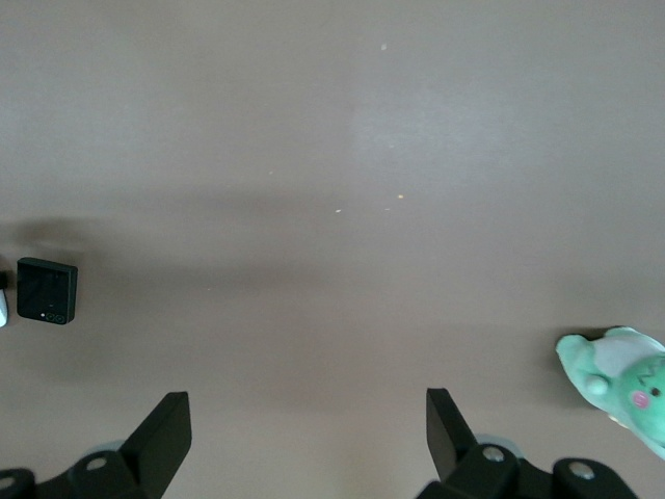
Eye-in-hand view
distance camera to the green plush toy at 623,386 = 17 inches
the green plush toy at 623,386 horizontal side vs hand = right
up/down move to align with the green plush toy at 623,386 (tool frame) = down by 5 inches
